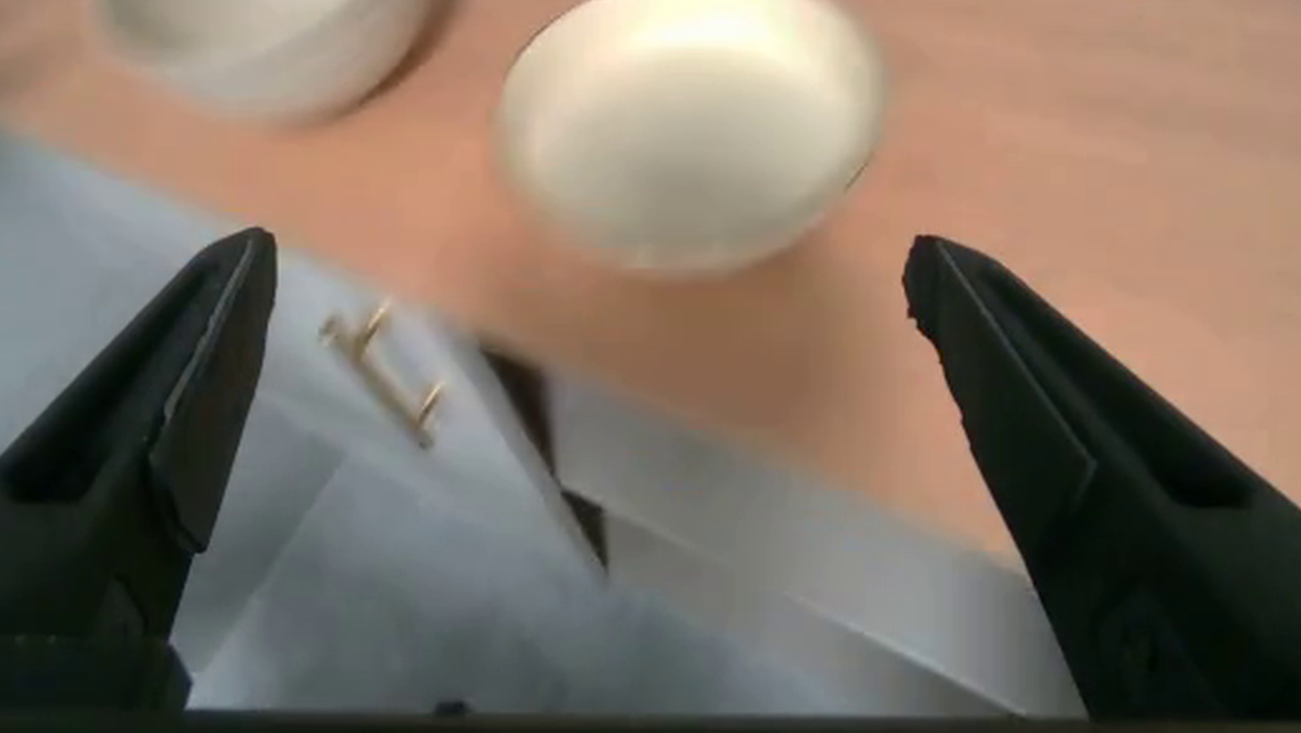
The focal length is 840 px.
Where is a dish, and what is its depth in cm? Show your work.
Position in the image: (690, 115)
Opposite edges: (498, 120), (880, 120)
Apparent span = 880 − 498 = 382 px
Actual span ≈ 14.0 cm
Depth = focal length × actual span / apparent span = 840 × 14.0 / 382 = 30.8 cm
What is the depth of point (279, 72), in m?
0.307
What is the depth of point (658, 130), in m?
0.323
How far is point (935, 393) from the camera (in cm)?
24.7
